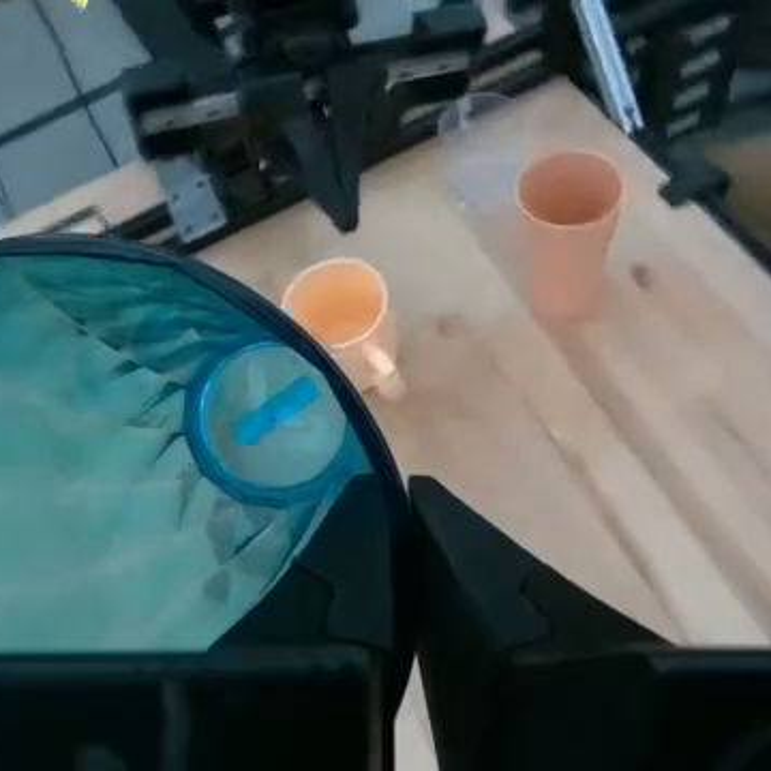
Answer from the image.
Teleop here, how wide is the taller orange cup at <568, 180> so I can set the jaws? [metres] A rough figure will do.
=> 0.07 m
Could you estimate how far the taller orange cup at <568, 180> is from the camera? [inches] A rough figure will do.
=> 21 in
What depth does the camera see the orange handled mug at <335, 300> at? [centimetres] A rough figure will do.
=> 59 cm
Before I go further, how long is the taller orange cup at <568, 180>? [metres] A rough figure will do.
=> 0.14 m
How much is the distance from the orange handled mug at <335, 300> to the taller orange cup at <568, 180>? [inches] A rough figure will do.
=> 8 in
